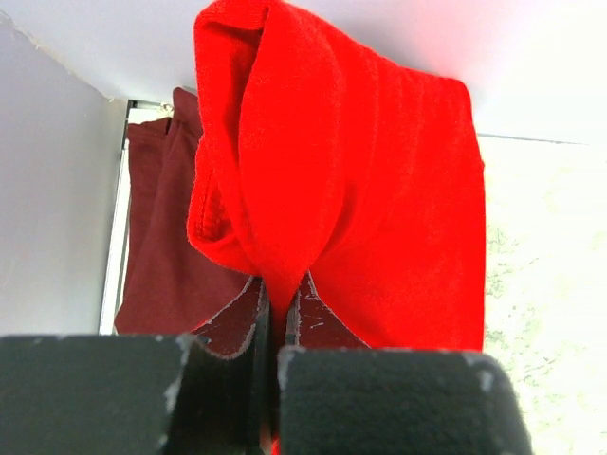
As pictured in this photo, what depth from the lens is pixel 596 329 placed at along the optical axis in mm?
295

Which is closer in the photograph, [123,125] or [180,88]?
[180,88]

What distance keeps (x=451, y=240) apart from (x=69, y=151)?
11.86 inches

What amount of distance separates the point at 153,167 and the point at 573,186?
348 mm

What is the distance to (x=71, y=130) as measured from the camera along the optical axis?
0.299m

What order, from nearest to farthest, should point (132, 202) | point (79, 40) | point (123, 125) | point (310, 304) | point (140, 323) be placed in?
point (310, 304) < point (79, 40) < point (140, 323) < point (132, 202) < point (123, 125)

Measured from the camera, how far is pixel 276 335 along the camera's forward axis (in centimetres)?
8.5

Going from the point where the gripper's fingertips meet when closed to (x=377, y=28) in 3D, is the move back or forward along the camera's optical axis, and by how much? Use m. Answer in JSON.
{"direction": "forward", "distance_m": 0.043}

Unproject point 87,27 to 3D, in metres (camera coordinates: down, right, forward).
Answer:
(-0.126, -0.133, 0.228)

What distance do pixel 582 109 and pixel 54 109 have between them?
383 mm

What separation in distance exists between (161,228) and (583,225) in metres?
0.342

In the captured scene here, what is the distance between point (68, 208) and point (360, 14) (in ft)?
0.875

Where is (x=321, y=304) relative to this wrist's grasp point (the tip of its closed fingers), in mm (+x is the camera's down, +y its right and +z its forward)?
(3, 11, -47)

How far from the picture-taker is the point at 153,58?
25.7 cm

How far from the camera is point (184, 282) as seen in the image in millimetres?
291

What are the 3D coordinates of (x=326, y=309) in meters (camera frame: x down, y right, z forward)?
(0.021, 0.007, 0.098)

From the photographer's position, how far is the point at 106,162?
34.5 centimetres

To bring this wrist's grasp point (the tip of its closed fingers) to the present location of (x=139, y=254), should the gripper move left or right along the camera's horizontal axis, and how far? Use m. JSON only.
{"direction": "left", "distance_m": 0.124}

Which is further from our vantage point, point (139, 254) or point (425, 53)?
point (139, 254)

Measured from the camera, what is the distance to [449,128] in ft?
0.767

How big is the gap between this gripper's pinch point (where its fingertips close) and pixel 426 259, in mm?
121

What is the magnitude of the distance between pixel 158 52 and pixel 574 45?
0.243 meters

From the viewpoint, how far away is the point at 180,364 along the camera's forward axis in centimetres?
3.5

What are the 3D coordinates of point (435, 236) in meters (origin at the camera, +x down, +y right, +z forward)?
(0.004, 0.086, 0.240)

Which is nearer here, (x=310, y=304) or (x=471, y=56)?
(x=310, y=304)

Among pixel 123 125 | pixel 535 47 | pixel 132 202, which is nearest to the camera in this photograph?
pixel 535 47

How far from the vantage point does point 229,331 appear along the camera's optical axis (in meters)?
0.082
